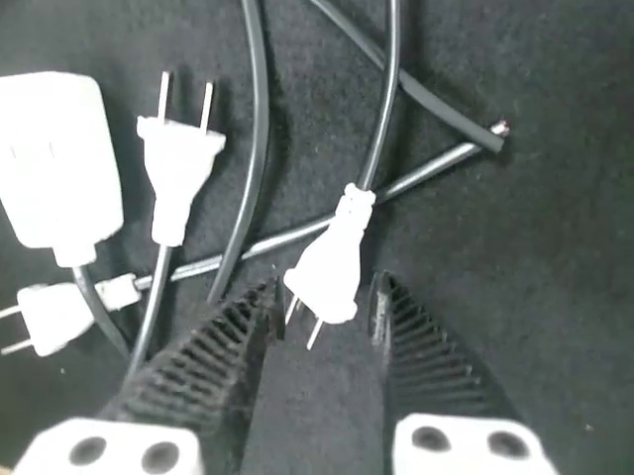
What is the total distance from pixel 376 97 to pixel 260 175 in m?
0.041

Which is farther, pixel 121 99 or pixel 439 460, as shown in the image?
pixel 121 99

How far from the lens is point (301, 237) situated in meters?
0.144

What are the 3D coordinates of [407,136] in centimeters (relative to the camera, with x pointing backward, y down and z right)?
(-13.3, -2.8, 2.8)

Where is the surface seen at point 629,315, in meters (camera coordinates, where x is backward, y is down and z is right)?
(-0.139, 0.026, 0.098)

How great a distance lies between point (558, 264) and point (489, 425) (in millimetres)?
79

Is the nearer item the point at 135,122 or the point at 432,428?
the point at 432,428

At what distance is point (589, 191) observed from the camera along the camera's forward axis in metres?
0.131

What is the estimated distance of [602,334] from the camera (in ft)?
0.466

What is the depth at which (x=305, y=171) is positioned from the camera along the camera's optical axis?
0.458 ft

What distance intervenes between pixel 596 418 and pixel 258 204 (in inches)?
5.23

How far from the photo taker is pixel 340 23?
12.5 centimetres

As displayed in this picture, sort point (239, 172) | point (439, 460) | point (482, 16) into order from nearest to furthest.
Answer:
point (439, 460) → point (482, 16) → point (239, 172)

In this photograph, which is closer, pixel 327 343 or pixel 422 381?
pixel 422 381

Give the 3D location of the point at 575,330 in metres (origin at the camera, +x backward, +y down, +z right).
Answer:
(-0.143, 0.031, 0.083)

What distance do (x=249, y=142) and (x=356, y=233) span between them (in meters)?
0.043

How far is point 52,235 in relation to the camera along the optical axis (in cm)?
13.6

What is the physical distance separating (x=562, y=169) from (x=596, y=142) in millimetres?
11

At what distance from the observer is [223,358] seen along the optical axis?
97mm

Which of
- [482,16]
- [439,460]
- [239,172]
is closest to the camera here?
[439,460]

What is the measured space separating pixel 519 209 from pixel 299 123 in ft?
0.231

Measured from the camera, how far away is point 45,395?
177mm

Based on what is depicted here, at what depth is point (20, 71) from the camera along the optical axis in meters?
0.142
